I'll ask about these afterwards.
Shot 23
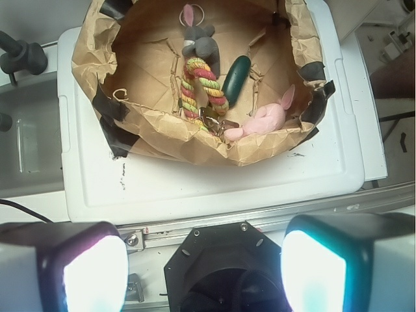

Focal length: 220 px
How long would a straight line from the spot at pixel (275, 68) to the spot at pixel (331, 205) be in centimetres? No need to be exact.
About 21 centimetres apart.
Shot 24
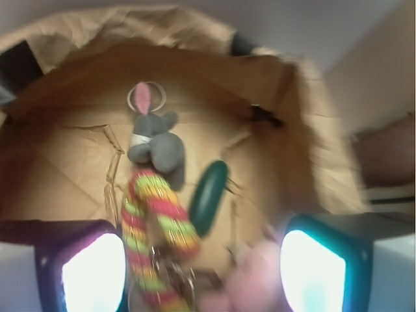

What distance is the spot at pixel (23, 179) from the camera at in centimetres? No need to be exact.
The depth is 17 centimetres.
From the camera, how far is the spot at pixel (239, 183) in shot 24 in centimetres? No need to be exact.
That's 21 centimetres.
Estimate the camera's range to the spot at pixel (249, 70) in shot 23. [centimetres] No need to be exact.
About 29 centimetres from the camera.
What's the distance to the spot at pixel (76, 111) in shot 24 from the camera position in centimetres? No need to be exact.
I'd say 19 centimetres.
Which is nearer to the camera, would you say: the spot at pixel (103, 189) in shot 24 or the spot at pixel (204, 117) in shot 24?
The nearer one is the spot at pixel (103, 189) in shot 24.
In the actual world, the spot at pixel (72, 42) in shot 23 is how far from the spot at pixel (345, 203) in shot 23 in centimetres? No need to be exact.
That's roughly 47 centimetres.
